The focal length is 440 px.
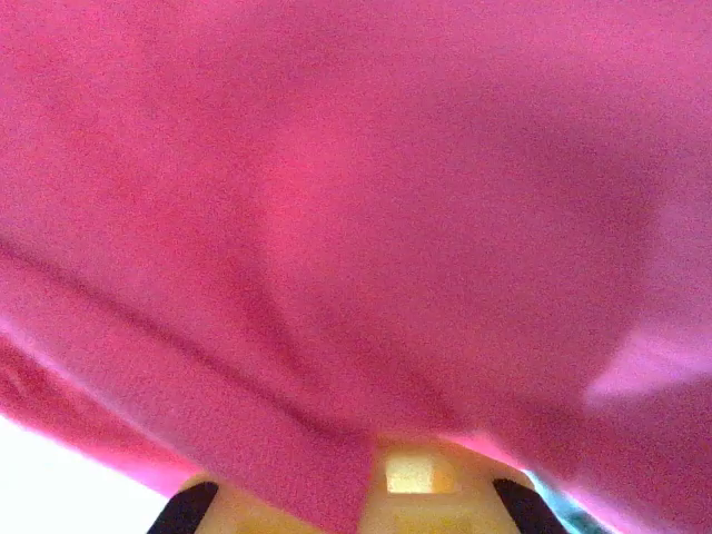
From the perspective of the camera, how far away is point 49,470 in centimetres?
15.0

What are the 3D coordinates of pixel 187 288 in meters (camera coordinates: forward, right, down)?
(0.089, -0.033, 0.004)

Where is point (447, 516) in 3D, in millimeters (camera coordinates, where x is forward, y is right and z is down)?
(57, 13, 33)

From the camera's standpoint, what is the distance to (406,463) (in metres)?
0.070

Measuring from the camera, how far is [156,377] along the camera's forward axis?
90mm

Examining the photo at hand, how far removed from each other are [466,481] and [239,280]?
0.055 metres

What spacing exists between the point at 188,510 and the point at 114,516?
140 millimetres

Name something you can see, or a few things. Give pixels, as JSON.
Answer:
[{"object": "t-shirt", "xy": [356, 223]}]

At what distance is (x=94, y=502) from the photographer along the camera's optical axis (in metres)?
0.159

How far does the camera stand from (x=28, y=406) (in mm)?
118

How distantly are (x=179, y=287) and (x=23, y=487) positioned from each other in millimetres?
122

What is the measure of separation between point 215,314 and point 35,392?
6.8 cm

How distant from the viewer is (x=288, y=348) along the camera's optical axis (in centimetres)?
8.9

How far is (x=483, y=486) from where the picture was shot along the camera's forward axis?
0.198 feet

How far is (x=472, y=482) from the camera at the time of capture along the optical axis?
62mm
